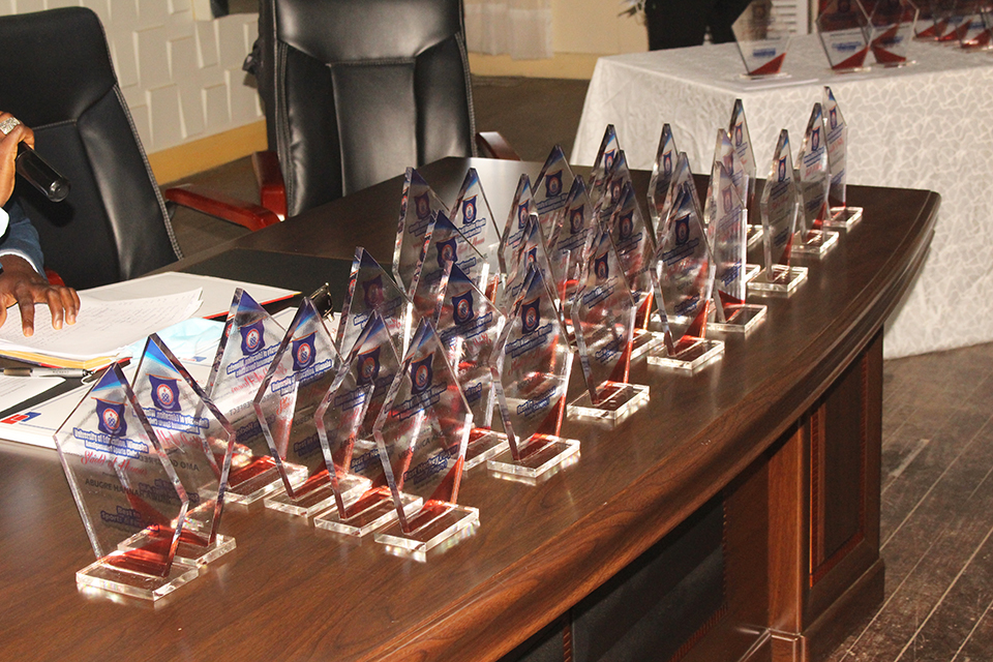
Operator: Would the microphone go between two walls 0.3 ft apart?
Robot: yes
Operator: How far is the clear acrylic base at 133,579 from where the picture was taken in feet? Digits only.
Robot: 5.8
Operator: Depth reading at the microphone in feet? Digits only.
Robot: 8.1
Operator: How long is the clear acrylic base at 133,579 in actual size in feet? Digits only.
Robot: 0.4
